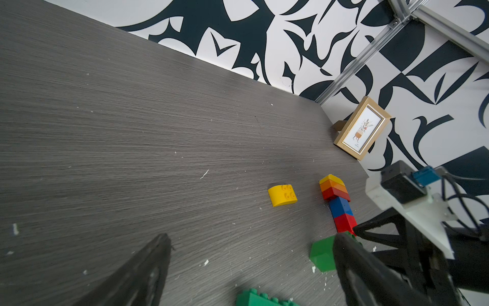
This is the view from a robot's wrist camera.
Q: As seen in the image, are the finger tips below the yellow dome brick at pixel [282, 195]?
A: Yes.
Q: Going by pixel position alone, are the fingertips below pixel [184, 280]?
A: No.
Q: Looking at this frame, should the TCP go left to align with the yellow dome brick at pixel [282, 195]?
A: No
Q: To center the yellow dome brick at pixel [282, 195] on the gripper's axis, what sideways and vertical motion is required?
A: Move 6 centimetres to the right and 14 centimetres down.
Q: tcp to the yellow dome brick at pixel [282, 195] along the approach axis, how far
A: 19 centimetres ahead.
